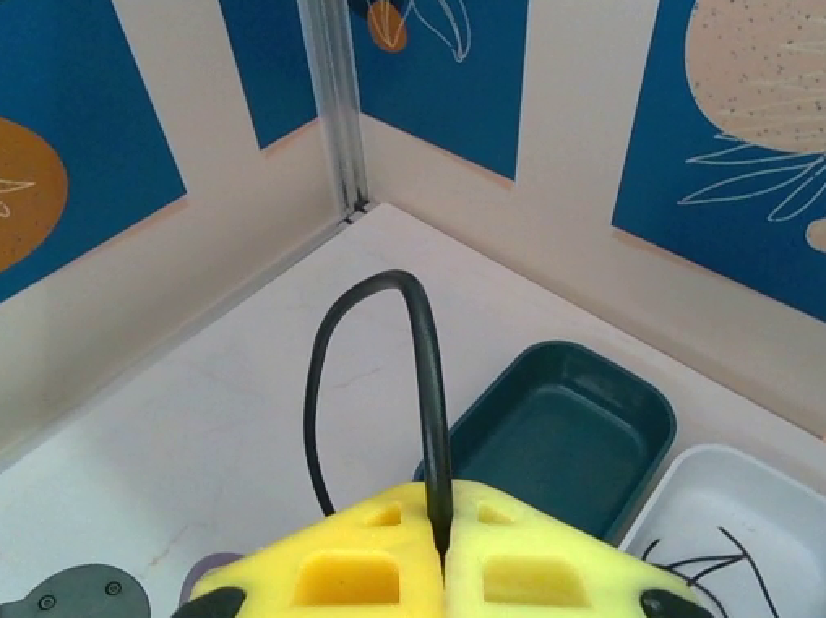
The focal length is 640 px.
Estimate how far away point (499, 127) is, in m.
0.702
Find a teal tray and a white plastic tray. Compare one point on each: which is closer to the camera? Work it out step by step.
Teal tray: at (568, 432), depth: about 64.7 cm
White plastic tray: at (810, 550), depth: about 55.2 cm
Depths: 55.2 < 64.7
Answer: white plastic tray
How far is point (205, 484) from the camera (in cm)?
62.2
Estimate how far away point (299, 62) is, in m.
0.775
